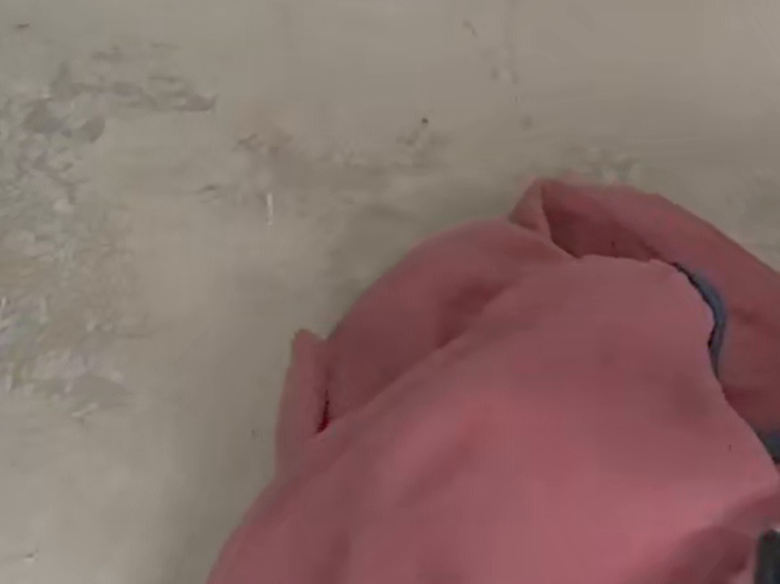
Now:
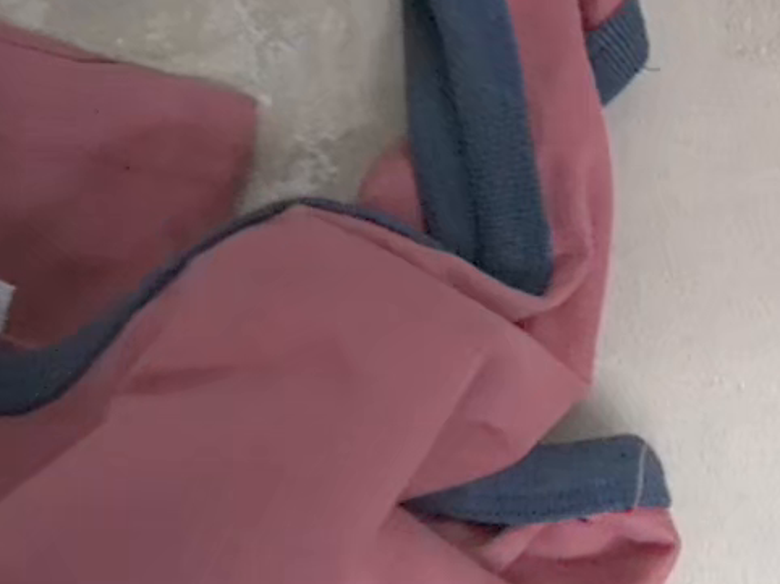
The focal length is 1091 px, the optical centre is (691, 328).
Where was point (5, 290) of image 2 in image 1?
hidden
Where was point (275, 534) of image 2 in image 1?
out of view
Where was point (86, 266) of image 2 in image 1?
[750, 385]
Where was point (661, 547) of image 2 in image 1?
out of view
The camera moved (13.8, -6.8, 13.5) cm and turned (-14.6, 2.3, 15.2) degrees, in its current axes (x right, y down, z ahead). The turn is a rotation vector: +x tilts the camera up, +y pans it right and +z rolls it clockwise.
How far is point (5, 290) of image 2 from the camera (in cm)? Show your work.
Same point in image 1: hidden, so can't triangulate
Depth ≈ 24.8 cm
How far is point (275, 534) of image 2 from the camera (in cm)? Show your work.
Same point in image 1: out of view, so can't triangulate
Depth ≈ 18.7 cm
